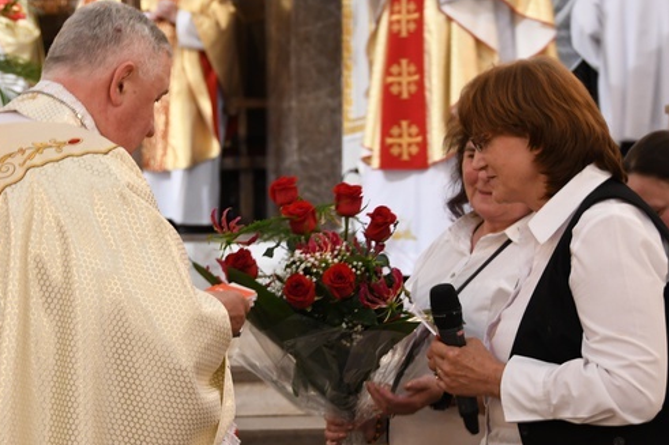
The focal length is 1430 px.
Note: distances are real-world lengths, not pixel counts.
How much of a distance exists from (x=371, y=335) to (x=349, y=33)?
6.34 m

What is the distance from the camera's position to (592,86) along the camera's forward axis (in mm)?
7911

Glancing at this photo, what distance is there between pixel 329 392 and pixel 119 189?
66 cm

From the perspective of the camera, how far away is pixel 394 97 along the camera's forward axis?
25.0ft

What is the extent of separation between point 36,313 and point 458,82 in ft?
16.6

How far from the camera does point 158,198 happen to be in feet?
34.4

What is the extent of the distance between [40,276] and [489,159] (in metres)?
0.86

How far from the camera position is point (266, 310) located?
290 cm

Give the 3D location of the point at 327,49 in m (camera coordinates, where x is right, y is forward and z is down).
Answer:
(-0.05, 9.81, -1.18)

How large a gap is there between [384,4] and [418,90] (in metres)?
0.50

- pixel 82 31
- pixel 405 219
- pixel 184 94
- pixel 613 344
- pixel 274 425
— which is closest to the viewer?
pixel 613 344

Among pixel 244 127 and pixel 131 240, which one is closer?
pixel 131 240

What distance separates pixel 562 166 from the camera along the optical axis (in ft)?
8.57

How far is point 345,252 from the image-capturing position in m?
2.99

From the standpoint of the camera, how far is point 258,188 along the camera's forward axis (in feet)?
36.3

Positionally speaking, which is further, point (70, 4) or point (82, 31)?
point (70, 4)

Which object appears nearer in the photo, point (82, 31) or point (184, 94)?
point (82, 31)

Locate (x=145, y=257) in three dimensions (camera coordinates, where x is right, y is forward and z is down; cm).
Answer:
(-36, 268, 7)

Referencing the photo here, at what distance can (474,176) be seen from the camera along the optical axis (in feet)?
10.5

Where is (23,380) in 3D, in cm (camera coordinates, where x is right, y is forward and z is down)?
(-57, 262, 29)

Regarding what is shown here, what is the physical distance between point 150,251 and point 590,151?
83 cm

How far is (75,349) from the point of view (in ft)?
8.61

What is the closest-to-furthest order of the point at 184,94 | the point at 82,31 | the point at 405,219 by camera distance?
the point at 82,31, the point at 405,219, the point at 184,94
